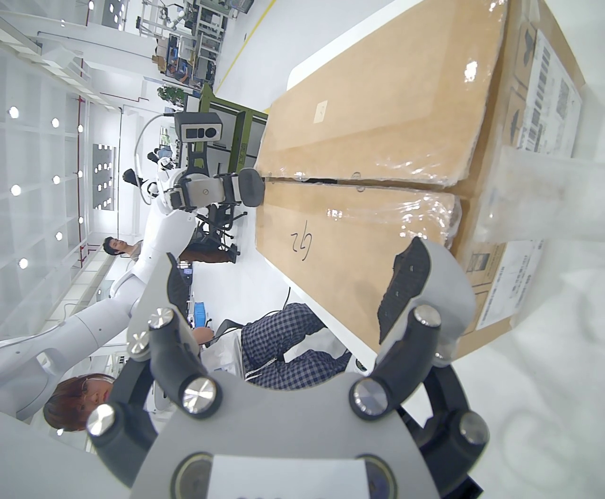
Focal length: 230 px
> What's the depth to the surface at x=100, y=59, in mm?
4174 mm
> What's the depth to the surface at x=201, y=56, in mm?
4638 mm
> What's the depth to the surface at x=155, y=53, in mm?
4459 mm
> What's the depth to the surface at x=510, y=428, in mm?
200 mm
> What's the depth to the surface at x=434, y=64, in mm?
122 mm
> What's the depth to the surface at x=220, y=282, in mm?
3834 mm
